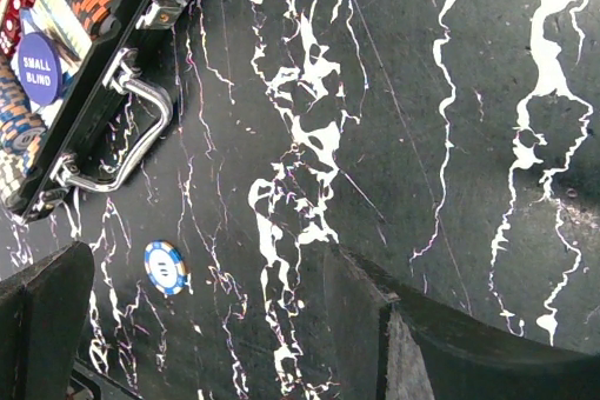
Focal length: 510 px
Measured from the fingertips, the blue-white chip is 215 mm away.
